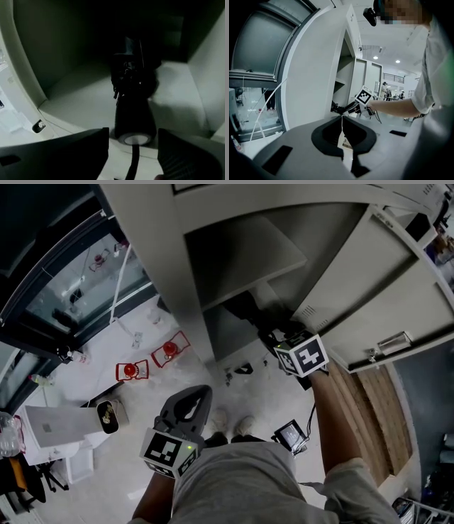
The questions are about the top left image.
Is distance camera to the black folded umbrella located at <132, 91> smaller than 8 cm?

No.

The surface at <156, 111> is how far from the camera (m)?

About 0.143 m.

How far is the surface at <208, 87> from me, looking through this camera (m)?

About 0.119 m.

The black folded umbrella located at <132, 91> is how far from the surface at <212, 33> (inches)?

About 6.0 in.

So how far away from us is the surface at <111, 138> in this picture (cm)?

About 12.4 cm.

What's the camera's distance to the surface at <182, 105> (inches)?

About 5.6 in.

